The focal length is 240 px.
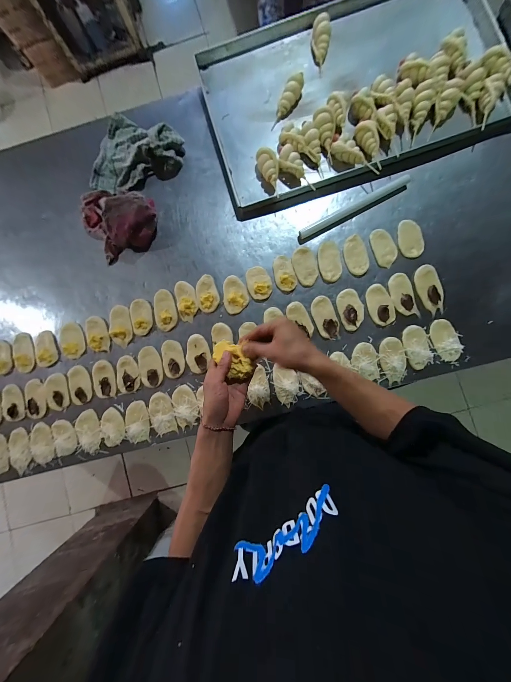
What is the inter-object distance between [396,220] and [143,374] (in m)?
0.730

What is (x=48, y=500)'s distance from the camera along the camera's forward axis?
61.49 inches

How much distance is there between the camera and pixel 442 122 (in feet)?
1.862

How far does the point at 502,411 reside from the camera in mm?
1326

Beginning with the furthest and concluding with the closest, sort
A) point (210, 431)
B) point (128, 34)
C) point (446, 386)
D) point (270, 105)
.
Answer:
point (128, 34) → point (446, 386) → point (270, 105) → point (210, 431)

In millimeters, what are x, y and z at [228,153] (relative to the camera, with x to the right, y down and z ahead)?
(-72, -496, 623)

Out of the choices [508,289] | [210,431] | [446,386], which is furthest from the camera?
[446,386]

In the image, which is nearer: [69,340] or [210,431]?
[210,431]

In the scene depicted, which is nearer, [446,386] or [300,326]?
[300,326]

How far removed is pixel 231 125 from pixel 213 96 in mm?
98

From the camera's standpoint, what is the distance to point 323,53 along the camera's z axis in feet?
1.977

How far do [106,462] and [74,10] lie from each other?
2633 mm

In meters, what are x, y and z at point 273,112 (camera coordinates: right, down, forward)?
(0.046, -0.593, 0.611)

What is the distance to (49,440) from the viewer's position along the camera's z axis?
1.904ft

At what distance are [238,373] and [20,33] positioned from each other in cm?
253.2

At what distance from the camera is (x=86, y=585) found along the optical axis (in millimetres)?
859

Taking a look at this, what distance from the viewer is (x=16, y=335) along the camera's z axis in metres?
0.613

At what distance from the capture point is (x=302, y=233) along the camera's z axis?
0.582m

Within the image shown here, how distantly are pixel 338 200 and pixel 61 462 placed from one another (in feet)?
3.124

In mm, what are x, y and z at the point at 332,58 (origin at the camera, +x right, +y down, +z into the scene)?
(199, -732, 611)

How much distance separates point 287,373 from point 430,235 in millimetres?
481

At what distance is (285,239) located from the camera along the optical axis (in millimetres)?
595

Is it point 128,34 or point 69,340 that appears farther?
point 128,34
